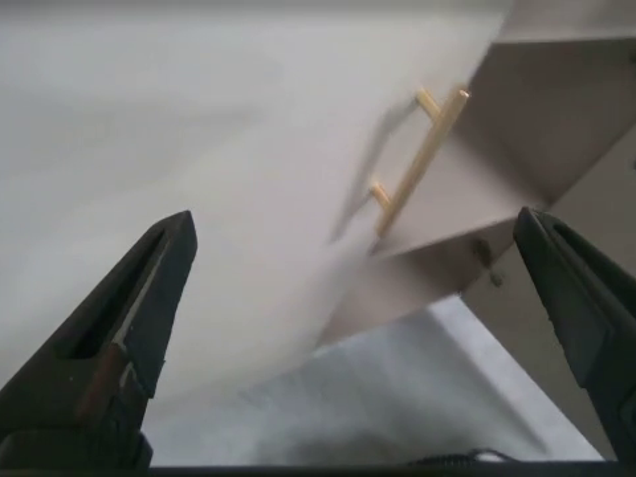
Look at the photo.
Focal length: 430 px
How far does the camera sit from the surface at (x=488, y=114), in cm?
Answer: Roughly 70.0 cm
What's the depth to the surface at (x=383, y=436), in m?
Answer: Roughly 0.785 m
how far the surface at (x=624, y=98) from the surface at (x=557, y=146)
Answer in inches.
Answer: Roughly 4.3 in
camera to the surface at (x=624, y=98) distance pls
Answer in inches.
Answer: Roughly 20.8 in
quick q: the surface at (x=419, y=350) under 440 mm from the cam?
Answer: No
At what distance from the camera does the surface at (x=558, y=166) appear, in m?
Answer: Roughly 0.632 m
